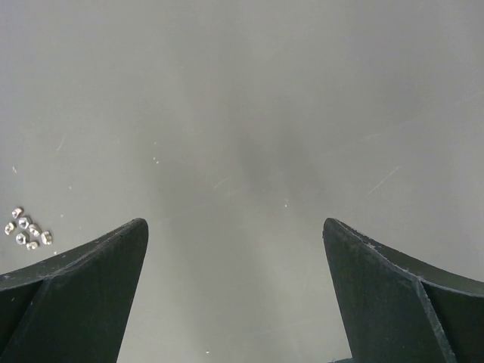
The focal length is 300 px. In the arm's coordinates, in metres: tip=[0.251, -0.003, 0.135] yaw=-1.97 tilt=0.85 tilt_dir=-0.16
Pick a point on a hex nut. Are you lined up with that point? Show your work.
Hex nut: at (34, 230)
Going straight down, the gripper lands at: (271, 199)
Gap right in the image: about -0.274 m
Gap up in the image: about -0.045 m
Image right, in the arm's axes = (cos(yaw), sin(yaw)) = (cos(-1.97), sin(-1.97)) = (-0.389, -0.921)
Image up, in the arm's axes = (-sin(yaw), cos(yaw)) = (0.921, -0.389)
Move = gap right * image right + gap up * image up = -0.274 * (-0.389, -0.921) + (-0.045) * (0.921, -0.389) = (0.065, 0.270) m
New position = tip + move = (0.251, -0.003) + (0.065, 0.270) = (0.316, 0.267) m
Length of the move = sqrt(0.065^2 + 0.270^2) = 0.278 m
Lined up (within 0.02 m)? 0.278 >= 0.02, so no
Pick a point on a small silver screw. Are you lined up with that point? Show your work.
Small silver screw: at (17, 212)
Going straight down, the gripper lands at: (271, 199)
Gap right in the image: about -0.297 m
Gap up in the image: about -0.025 m
Image right, in the arm's axes = (cos(yaw), sin(yaw)) = (cos(-1.97), sin(-1.97)) = (-0.389, -0.921)
Image up, in the arm's axes = (-sin(yaw), cos(yaw)) = (0.921, -0.389)
Move = gap right * image right + gap up * image up = -0.297 * (-0.389, -0.921) + (-0.025) * (0.921, -0.389) = (0.093, 0.283) m
New position = tip + move = (0.251, -0.003) + (0.093, 0.283) = (0.344, 0.280) m
Length of the move = sqrt(0.093^2 + 0.283^2) = 0.298 m
Lined up (within 0.02 m)? 0.298 >= 0.02, so no
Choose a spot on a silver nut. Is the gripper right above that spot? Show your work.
Silver nut: at (10, 227)
Going straight down, the gripper lands at: (271, 199)
Gap right in the image: about -0.308 m
Gap up in the image: about -0.043 m
Image right, in the arm's axes = (cos(yaw), sin(yaw)) = (cos(-1.97), sin(-1.97)) = (-0.389, -0.921)
Image up, in the arm's axes = (-sin(yaw), cos(yaw)) = (0.921, -0.389)
Move = gap right * image right + gap up * image up = -0.308 * (-0.389, -0.921) + (-0.043) * (0.921, -0.389) = (0.080, 0.300) m
New position = tip + move = (0.251, -0.003) + (0.080, 0.300) = (0.331, 0.297) m
Length of the move = sqrt(0.080^2 + 0.300^2) = 0.310 m
Lined up (within 0.02 m)? 0.310 >= 0.02, so no
